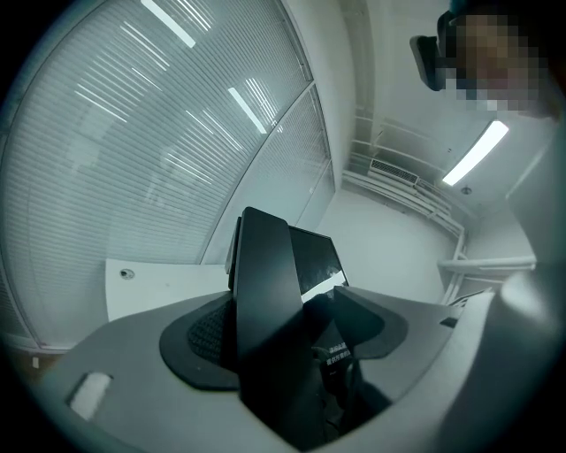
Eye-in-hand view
> I need to know if the spot at pixel (226, 208) is closer than 200 cm to the camera.
yes
> I need to know if the spot at pixel (196, 290) is closer than 30 cm to the camera.
no
> I need to know if the spot at pixel (378, 263) is closer than 98 cm to the camera.
no
> I need to know if the spot at pixel (202, 139) is closer than 20 cm to the camera.
no
> I need to know if the spot at pixel (335, 224) is closer than 400 cm to the camera.
yes
> I need to know if the spot at pixel (361, 199) is closer than 200 cm to the camera.
no
